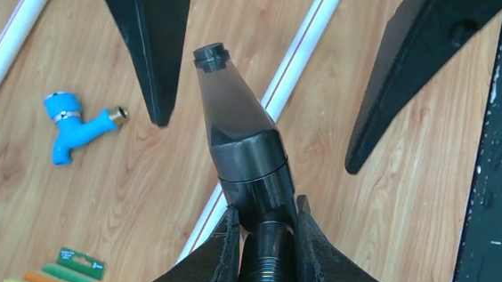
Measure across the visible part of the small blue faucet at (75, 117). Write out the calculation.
True size ≈ 7.0 cm
Opposite edges: (57, 92), (91, 139)
Size in pixels = √((91 − 57)² + (139 − 92)²) = 58 px
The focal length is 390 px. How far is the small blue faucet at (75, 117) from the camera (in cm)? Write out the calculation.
Distance = focal length × true size / size in pixels = 390 × 7.0 / 58 = 47.1 cm
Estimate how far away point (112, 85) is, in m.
0.490
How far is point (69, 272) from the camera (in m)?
0.444
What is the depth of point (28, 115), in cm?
51.2
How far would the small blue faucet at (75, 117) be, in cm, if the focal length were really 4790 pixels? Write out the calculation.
Distance = focal length × true size / size in pixels = 4790 × 7.0 / 58 = 578.1 cm
